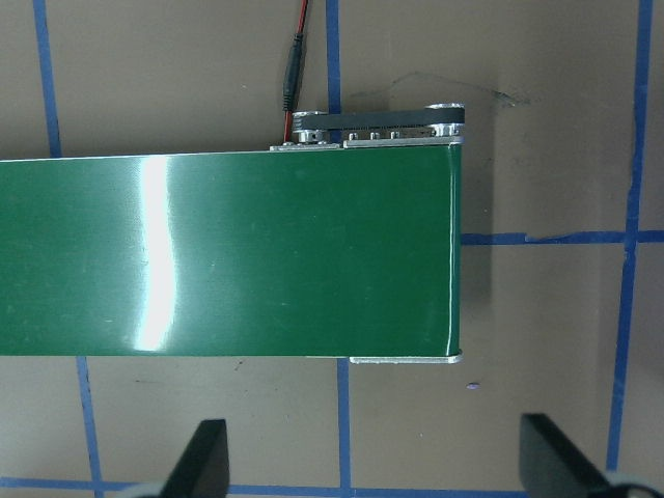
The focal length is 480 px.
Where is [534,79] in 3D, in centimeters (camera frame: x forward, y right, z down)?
(37.0, 15.2, -12.9)

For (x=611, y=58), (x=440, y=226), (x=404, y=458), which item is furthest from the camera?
(x=404, y=458)

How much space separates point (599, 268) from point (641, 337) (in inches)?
2.82

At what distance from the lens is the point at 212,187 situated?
13.31 inches

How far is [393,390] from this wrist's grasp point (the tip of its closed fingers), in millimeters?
277

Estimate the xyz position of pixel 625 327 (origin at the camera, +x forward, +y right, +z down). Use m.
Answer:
(0.400, 0.240, 0.068)

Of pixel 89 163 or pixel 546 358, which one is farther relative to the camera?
pixel 546 358

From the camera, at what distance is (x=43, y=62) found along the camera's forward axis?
0.395 meters

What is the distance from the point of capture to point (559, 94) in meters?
0.371

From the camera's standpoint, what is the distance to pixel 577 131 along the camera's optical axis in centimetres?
37.5

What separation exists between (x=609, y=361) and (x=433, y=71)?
0.284 metres

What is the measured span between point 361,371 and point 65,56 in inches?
14.33

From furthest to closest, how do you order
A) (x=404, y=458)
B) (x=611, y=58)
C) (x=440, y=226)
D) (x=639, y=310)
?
(x=404, y=458), (x=639, y=310), (x=611, y=58), (x=440, y=226)

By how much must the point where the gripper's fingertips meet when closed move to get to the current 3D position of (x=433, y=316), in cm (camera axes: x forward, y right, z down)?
(18.0, 5.6, -1.0)

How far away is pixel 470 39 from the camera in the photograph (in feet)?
1.210

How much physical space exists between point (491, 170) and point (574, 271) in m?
0.109

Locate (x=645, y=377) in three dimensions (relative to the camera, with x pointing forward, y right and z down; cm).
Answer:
(40.6, 26.2, 11.2)

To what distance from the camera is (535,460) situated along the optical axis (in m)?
0.134

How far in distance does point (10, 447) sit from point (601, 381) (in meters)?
0.555

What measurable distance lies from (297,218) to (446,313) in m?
0.125

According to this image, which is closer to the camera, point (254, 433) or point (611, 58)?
point (611, 58)

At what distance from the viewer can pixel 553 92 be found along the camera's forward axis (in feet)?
1.218

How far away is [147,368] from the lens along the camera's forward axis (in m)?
0.439

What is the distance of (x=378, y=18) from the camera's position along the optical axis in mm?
371

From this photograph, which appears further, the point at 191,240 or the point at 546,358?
the point at 546,358

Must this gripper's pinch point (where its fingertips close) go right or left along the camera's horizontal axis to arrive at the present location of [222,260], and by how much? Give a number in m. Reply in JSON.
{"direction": "left", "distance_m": 0.094}

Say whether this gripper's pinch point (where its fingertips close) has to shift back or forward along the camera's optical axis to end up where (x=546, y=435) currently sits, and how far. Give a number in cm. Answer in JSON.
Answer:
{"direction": "back", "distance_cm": 3.0}
